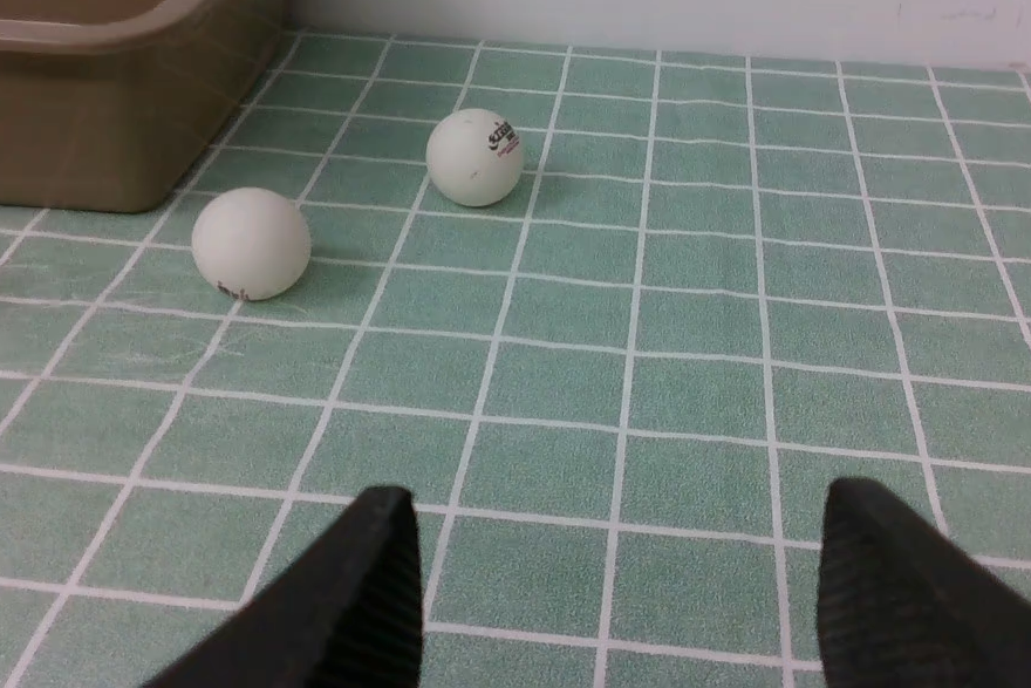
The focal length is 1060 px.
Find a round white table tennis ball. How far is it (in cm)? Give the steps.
Position in the image: (251, 234)
Endpoints: (198, 217), (305, 270)
Apparent size = √((305 - 198)² + (270 - 217)²) = 119 px
Physical size ≈ 4.0 cm
Depth = focal length · physical size / apparent size = 1060 · 4.0 / 119 = 35.6 cm
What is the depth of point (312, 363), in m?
0.36
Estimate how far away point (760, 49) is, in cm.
57.5
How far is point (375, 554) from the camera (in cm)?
9.7
